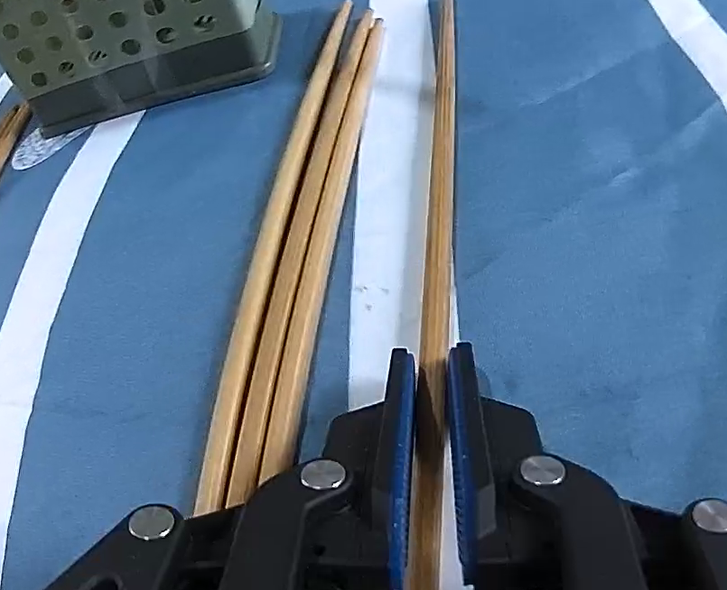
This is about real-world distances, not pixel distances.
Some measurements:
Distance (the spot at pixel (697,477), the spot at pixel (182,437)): 4.8 inches.
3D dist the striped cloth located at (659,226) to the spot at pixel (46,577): 7.6 inches.
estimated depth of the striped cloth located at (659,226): 5.4 inches.
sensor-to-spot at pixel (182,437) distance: 5.3 inches.
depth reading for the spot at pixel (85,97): 8.6 inches.
